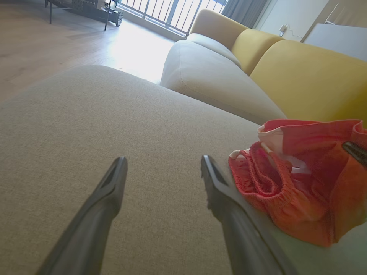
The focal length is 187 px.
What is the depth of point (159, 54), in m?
2.325
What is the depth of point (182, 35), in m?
3.529
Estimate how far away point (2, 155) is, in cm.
19.2
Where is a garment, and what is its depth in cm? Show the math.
Location: (304, 179)
Edges: (295, 237), (312, 121)
Span in pixels = sqrt((312 - 295)^2 + (237 - 121)^2) = 117 px
True span ≈ 14.9 cm
Distance = focal length * true span / span in pixels = 187 * 14.9 / 117 = 23.8 cm
